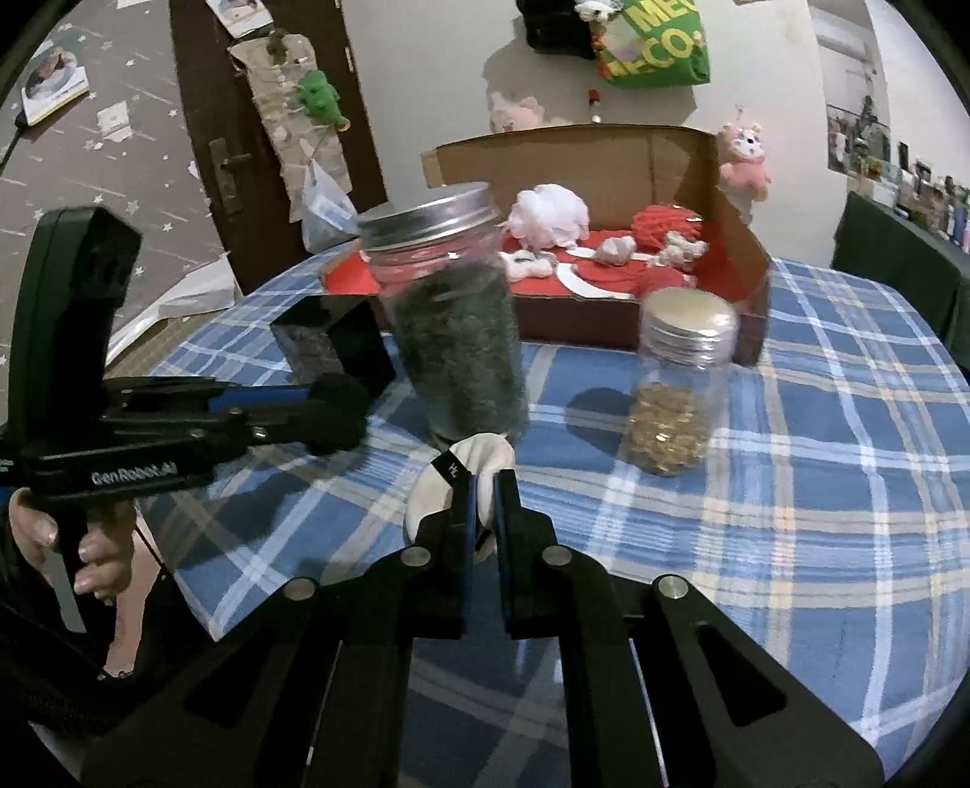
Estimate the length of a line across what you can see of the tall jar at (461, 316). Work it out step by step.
Physical size ≈ 5.2 cm
Opposite edges: (391, 328), (513, 308)
Size in pixels = √((513 − 391)² + (328 − 308)²) = 124 px
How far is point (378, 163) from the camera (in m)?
1.38
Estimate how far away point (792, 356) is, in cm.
19.8
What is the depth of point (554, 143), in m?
0.37
